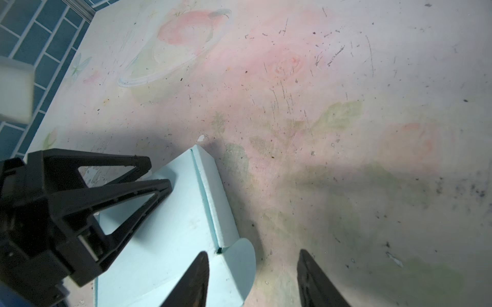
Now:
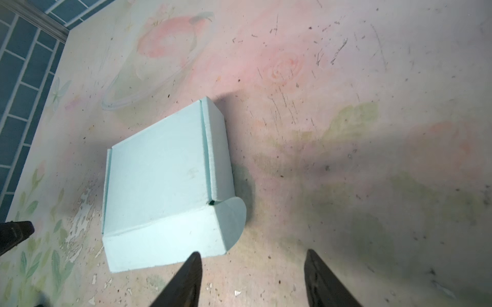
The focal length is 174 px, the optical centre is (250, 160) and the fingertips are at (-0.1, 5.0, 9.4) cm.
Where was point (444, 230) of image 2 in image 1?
[401, 212]
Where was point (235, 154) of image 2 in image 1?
[234, 135]
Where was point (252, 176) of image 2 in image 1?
[247, 155]
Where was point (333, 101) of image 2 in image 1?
[325, 97]
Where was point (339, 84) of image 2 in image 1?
[332, 83]
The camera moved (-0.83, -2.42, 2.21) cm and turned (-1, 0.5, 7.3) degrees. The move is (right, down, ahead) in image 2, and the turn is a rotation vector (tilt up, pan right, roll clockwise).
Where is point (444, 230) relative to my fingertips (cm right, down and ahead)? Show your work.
Match in image 1: (401, 212)
Lens distortion: small
Corrected for the turn = (401, 212) rotated by (1, -0.5, -7.3) degrees = (403, 189)
Parallax in x = 403 − 444 = -41 px
Pixels from centre = 403 − 250 = 153 px
Depth = (focal length × move right − pixels from centre × move ahead) / parallax = (174 × (-0.83) − 153 × 2.21) / (-41) = (-144.42 − 338.13) / (-41) = -482.55 / (-41) = 11.8 cm
Right of the camera ≈ 13.2 cm
Down from the camera ≈ 4.5 cm
Offset = (right, down, depth) − fingertips = (13.2, 4.5, 11.8) − (-0.1, 5.0, 9.4) = (13.3, -0.5, 2.4) cm
Would closing now pinch that exact spot? no
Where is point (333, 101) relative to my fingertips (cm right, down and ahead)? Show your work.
Match in image 1: (325, 97)
Lens distortion: small
Corrected for the turn = (325, 97) rotated by (1, -0.5, -7.3) degrees = (315, 85)
Parallax in x = 315 − 333 = -18 px
Pixels from centre = 315 − 250 = 65 px
Depth = (focal length × move right − pixels from centre × move ahead) / parallax = (174 × (-0.83) − 65 × 2.21) / (-18) = (-144.42 − 143.65) / (-18) = -288.07 / (-18) = 16.0 cm
Right of the camera ≈ 7.6 cm
Down from the camera ≈ -5.1 cm
Offset = (right, down, depth) − fingertips = (7.6, -5.1, 16.0) − (-0.1, 5.0, 9.4) = (7.7, -10.1, 6.6) cm
Would closing now pinch that exact spot? no
